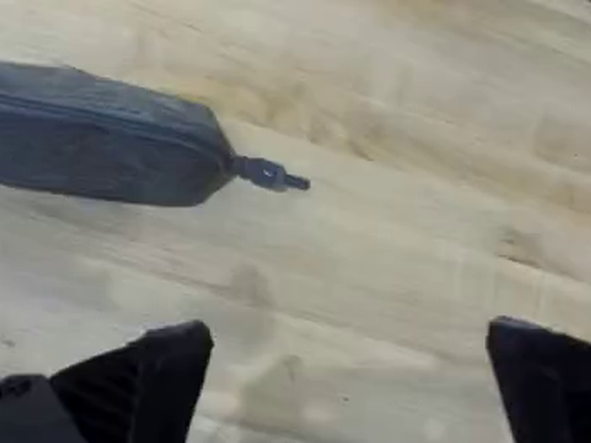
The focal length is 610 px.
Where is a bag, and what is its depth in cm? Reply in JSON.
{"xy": [29, 126], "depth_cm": 37.4}
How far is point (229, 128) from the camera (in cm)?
48.0
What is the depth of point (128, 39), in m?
0.477
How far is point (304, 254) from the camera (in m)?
0.476
